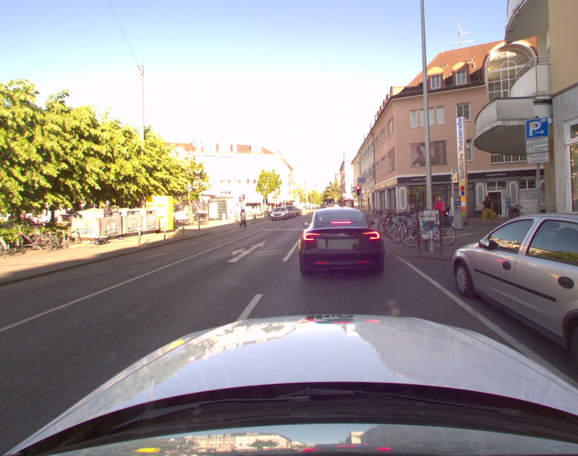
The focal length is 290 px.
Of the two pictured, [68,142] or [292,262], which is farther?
[68,142]

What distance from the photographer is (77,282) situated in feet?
24.6

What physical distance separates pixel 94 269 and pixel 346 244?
7.67 metres

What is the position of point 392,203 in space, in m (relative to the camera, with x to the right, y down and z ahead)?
(11.45, -2.68, 30.99)

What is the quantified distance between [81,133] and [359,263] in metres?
15.8

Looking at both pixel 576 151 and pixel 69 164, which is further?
pixel 69 164

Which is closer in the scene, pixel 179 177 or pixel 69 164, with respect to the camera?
pixel 69 164

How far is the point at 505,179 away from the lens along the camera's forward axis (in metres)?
21.9

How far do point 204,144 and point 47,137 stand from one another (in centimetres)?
7088

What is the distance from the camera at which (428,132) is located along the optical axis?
795 centimetres

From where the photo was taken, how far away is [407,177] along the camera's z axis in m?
25.4

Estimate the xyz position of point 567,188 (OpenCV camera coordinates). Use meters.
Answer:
(7.70, -1.05, 7.16)

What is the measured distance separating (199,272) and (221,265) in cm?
85

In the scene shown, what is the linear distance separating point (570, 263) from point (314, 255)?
13.3 feet

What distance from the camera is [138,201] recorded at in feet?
64.0

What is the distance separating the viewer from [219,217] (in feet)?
126

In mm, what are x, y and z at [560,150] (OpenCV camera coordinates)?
(7652, -2124, 7245)

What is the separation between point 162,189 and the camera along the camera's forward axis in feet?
71.4

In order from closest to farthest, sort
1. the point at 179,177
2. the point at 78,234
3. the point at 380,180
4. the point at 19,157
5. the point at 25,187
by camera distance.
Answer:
the point at 19,157
the point at 25,187
the point at 78,234
the point at 179,177
the point at 380,180

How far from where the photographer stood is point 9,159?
12781 mm

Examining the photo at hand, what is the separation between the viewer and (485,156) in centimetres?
2236

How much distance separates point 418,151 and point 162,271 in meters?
23.9

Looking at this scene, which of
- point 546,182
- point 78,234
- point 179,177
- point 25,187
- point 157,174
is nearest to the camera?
point 546,182
